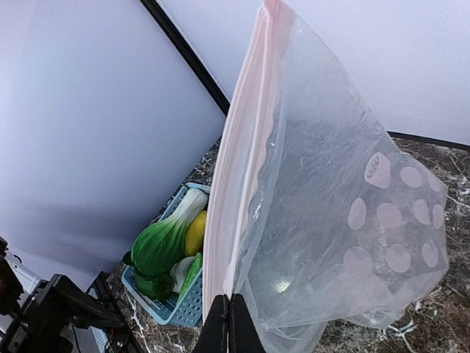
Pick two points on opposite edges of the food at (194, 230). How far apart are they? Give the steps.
True span ≈ 9.1 cm
Opposite edges: (191, 255), (197, 215)
Span in the image = sqrt((197 - 191)^2 + (255 - 215)^2) = 40 px
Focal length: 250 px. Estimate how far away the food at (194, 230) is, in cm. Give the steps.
Distance from the camera = focal length * true span / span in the image = 250 * 9.1 / 40 = 56.9 cm
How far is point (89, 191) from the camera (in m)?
0.665
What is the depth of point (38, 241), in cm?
57.7
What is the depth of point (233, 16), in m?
0.543
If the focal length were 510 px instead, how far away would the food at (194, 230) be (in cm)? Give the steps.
Distance from the camera = focal length * true span / span in the image = 510 * 9.1 / 40 = 116.0 cm
